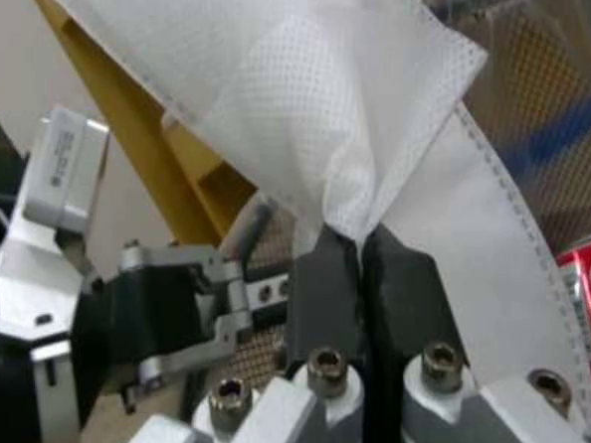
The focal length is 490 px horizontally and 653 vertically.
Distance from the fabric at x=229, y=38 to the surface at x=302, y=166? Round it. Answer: 3 cm.
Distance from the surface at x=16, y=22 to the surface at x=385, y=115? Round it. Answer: 216 cm.
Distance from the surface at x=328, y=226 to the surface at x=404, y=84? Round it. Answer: 4 cm.
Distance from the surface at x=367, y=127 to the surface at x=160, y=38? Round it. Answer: 6 cm.
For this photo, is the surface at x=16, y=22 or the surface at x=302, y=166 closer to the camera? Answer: The surface at x=302, y=166.
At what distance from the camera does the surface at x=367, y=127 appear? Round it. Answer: 13 cm.
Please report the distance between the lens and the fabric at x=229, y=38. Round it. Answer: 14 cm.
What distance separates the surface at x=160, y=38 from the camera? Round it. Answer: 14 cm.
